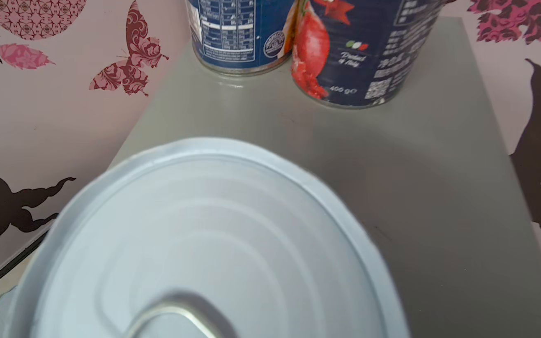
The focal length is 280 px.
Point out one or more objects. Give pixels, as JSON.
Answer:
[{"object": "white pull-tab lid", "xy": [211, 279]}]

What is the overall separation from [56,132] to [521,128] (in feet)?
2.354

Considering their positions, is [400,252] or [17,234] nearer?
[400,252]

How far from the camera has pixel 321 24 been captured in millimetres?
153

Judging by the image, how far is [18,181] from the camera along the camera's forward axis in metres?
0.424

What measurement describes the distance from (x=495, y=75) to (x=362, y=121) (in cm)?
33.6

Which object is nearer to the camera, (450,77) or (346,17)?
(346,17)

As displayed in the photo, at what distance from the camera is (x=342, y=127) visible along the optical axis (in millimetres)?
179

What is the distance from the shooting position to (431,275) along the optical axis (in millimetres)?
135

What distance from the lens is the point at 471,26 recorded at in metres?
0.394

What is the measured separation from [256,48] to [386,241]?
129 mm

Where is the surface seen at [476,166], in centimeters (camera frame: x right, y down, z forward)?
(10.1, -0.2, 16.8)

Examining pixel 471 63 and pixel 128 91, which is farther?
pixel 128 91

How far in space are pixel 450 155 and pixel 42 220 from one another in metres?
0.673

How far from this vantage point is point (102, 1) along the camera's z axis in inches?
15.77

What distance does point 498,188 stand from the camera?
6.34 inches

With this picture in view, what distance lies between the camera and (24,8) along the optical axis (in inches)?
12.36

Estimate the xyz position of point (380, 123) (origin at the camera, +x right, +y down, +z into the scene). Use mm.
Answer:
(63, -26, 182)
